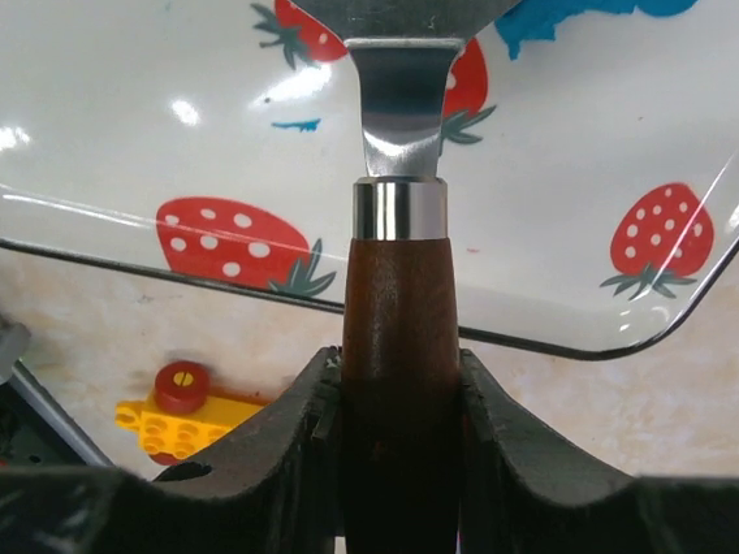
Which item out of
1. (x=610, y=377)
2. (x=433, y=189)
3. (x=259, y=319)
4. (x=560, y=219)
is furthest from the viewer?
(x=610, y=377)

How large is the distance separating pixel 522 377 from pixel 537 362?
14mm

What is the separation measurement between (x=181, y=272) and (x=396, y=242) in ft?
0.616

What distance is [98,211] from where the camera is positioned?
0.834 ft

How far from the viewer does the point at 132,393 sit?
1.076 ft

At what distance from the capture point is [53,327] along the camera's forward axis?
0.299 metres

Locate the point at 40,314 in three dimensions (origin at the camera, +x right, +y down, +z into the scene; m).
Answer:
(-0.164, 0.019, 0.294)

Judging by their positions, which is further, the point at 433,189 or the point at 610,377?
the point at 610,377

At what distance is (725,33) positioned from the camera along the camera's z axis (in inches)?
7.92

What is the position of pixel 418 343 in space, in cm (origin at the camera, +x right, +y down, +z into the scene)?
(0.9, 1.3, 10.6)

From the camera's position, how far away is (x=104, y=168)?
9.56 inches

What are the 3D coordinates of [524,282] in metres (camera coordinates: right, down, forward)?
(0.077, 0.003, 0.273)

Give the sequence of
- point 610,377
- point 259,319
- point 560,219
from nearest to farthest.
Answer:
1. point 560,219
2. point 259,319
3. point 610,377

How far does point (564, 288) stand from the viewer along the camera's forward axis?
0.899ft

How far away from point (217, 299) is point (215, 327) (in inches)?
0.72

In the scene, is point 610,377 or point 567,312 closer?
point 567,312

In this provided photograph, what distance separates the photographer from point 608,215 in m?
0.250

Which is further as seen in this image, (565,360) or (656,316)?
(565,360)

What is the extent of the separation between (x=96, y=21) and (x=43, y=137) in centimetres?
5.5

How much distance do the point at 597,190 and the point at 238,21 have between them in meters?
0.161

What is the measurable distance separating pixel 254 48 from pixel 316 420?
0.535 feet

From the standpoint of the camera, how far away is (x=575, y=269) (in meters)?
0.268

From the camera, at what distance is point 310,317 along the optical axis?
0.292 m
